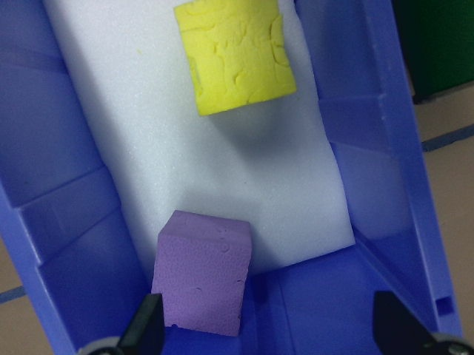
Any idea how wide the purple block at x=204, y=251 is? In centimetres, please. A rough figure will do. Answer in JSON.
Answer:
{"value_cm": 6}
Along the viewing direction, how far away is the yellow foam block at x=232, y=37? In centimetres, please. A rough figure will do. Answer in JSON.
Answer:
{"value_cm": 19}
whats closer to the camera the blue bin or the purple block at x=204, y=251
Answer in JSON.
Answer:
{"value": "blue bin"}
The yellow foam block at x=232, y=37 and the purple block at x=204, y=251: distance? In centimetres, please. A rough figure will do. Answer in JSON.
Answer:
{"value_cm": 13}
